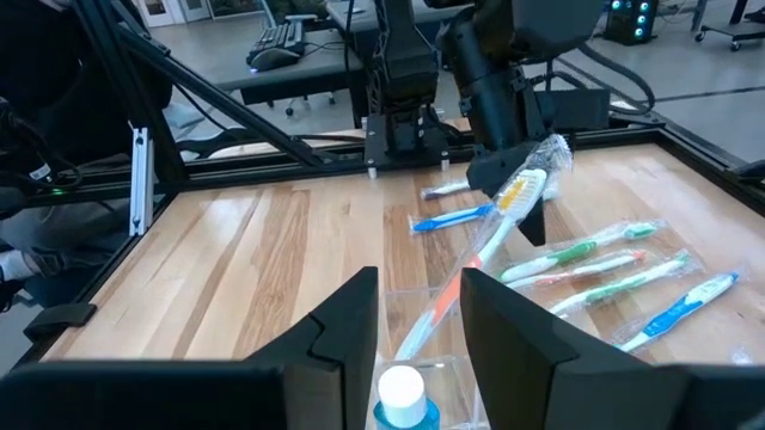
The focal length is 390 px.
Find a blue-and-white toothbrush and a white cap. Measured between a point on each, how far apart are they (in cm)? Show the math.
Blue-and-white toothbrush: at (705, 292), depth ≈ 32.1 cm
White cap: at (402, 384), depth ≈ 18.6 cm
Gap in the image plane ≈ 26.1 cm
Depth gap = 32.1 - 18.6 = 13.5 cm
Total distance = sqrt(gap in the image plane^2 + depth gap^2) = sqrt(26.1^2 + 13.5^2) = 29.4 cm
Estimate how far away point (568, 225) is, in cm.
42.3
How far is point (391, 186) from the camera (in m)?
0.534
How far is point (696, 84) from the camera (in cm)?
295.9
